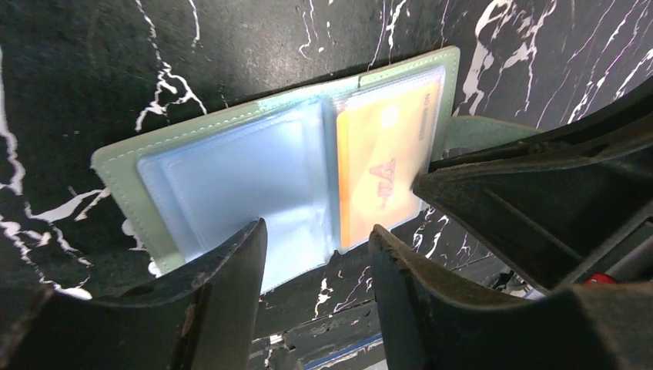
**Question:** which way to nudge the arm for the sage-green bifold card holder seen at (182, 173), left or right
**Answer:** Left

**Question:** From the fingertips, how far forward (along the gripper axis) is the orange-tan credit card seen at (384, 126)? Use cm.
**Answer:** 3.8 cm

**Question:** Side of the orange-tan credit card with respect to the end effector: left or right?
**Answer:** Right

